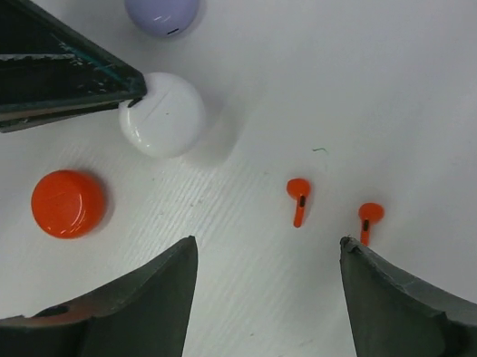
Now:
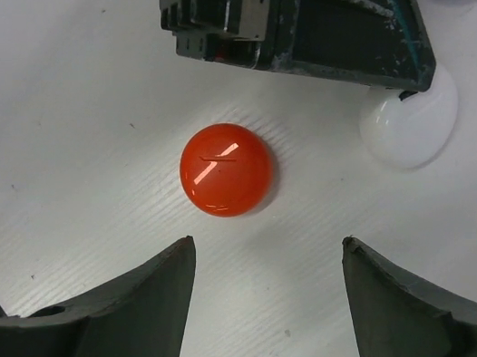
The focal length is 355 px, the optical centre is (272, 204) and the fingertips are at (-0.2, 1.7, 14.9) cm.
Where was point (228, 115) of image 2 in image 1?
[54, 165]
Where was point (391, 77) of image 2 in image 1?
[100, 95]
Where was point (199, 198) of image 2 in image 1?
[54, 230]
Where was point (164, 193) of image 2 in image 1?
[25, 236]
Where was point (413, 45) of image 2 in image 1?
[107, 69]
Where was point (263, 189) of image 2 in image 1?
[103, 206]
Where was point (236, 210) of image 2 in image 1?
[85, 229]
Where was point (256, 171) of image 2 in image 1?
[89, 195]
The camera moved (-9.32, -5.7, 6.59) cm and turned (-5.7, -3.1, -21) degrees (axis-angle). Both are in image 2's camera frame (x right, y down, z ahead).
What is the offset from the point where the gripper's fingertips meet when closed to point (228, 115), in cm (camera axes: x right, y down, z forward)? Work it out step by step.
Match in image 1: (54, 165)
Lens distortion: small
Corrected for the turn = (54, 165) rotated by (5.7, 3.1, 21) degrees = (108, 59)
Shift in x = 108 - 228 = -120 px
Pixels from centre = 108 - 272 = -164 px
Depth = (focal length * move right - pixels from centre * move ahead) / shift = (355 * (-9.32) - (-164) * 6.59) / (-120) = (-3308.6 - (-1080.76)) / (-120) = -2227.84 / (-120) = 18.6 cm
Right of the camera = (x - centre x) * depth / focal length = (228 - 272) * 18.6 / 355 = -2.3 cm
Down from the camera = (y - centre y) * depth / focal length = (115 - 204) * 18.6 / 355 = -4.7 cm
Offset = (right, down, depth) - fingertips = (-2.3, -4.7, 18.6) - (-0.2, 1.7, 14.9) = (-2.1, -6.4, 3.7) cm
Between the fingers? no
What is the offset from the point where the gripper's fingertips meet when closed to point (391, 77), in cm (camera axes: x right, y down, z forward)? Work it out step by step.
Match in image 1: (100, 95)
Lens distortion: small
Corrected for the turn = (100, 95) rotated by (5.7, 3.1, 21) degrees = (173, 5)
Shift in x = 173 - 391 = -218 px
Pixels from centre = 173 - 272 = -99 px
Depth = (focal length * move right - pixels from centre * move ahead) / shift = (355 * (-9.32) - (-99) * 6.59) / (-218) = (-3308.6 - (-652.41)) / (-218) = -2656.19 / (-218) = 12.2 cm
Right of the camera = (x - centre x) * depth / focal length = (391 - 272) * 12.2 / 355 = 4.1 cm
Down from the camera = (y - centre y) * depth / focal length = (77 - 204) * 12.2 / 355 = -4.4 cm
Offset = (right, down, depth) - fingertips = (4.1, -4.4, 12.2) - (-0.2, 1.7, 14.9) = (4.3, -6.1, -2.7) cm
Between the fingers? no
